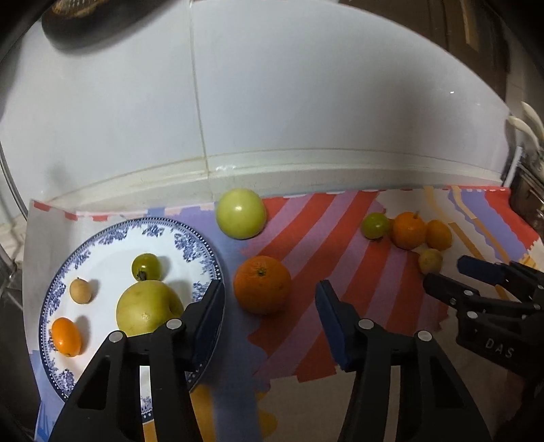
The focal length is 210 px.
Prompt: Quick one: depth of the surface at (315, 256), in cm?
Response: 18.5 cm from the camera.

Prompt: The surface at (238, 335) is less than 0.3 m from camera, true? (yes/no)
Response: yes

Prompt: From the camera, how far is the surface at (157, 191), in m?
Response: Roughly 0.215 m.

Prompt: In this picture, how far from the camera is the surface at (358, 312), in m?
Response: About 0.141 m from the camera.

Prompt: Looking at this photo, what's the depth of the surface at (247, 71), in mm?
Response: Approximately 158 mm.

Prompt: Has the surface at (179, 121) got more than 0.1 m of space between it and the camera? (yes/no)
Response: yes

